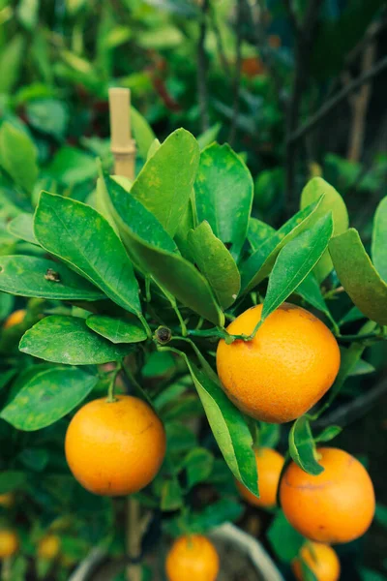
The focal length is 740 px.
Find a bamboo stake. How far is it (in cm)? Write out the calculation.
Position in the image: (122, 133)
Edges: (118, 88), (126, 176)
Size in the image = √((126 - 118)² + (176 - 88)²) = 88 px
True size ≈ 4.8 cm
Depth = focal length · true size / size in the image = 740 · 4.8 / 88 = 40.4 cm
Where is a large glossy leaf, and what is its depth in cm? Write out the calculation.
Position in the image: (161, 255)
Edges: (104, 181), (221, 324)
Size in the image = √((221 - 104)² + (324 - 181)²) = 185 px
True size ≈ 6.7 cm
Depth = focal length · true size / size in the image = 740 · 6.7 / 185 = 26.8 cm
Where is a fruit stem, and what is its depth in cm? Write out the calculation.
Position in the image: (113, 383)
Edges: (108, 403), (120, 361)
Size in the image = √((120 - 108)² + (403 - 361)²) = 44 px
True size ≈ 1.9 cm
Depth = focal length · true size / size in the image = 740 · 1.9 / 44 = 32.0 cm
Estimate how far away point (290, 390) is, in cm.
28.6
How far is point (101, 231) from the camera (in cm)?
30.5
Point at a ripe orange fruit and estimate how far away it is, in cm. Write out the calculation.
Position in the image: (278, 363)
Edges: (225, 391), (332, 335)
Size in the image = √((332 - 225)² + (391 - 335)²) = 121 px
True size ≈ 4.7 cm
Depth = focal length · true size / size in the image = 740 · 4.7 / 121 = 28.7 cm
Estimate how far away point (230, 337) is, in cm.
29.1
